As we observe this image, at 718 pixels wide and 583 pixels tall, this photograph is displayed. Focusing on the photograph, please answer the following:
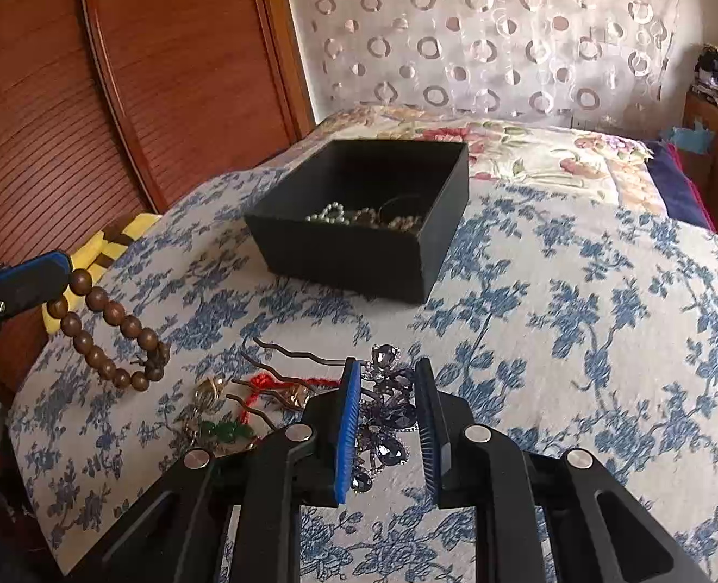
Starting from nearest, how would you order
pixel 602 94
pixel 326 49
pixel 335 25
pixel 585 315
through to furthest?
1. pixel 585 315
2. pixel 602 94
3. pixel 335 25
4. pixel 326 49

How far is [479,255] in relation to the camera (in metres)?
0.225

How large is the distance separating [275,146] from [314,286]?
1213 mm

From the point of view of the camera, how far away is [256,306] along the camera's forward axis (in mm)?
236

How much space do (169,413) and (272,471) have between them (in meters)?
0.163

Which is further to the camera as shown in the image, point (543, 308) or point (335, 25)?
point (335, 25)

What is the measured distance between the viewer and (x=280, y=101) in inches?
47.37

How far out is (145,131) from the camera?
0.731 m

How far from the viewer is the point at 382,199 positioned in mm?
284

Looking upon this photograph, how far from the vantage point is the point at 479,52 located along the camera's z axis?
146.1cm

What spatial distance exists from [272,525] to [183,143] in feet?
3.600

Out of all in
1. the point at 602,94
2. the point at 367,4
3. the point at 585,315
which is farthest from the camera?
the point at 367,4

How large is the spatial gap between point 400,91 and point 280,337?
82.94 inches

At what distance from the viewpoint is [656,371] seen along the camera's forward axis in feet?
0.425

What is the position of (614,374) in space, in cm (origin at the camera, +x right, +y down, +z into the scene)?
(13.8, 4.6, 13.9)

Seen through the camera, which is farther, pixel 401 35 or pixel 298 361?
pixel 401 35

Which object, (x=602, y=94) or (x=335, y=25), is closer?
(x=602, y=94)

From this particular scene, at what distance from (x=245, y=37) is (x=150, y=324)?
119.6 cm

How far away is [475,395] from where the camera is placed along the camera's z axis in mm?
156

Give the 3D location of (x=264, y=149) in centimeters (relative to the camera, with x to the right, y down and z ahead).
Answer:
(-38.1, -55.4, 120.3)

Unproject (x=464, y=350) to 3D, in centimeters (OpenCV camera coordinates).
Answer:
(5.8, 3.3, 17.6)

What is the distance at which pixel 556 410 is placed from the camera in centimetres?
13.8

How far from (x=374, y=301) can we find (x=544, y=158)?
975 mm
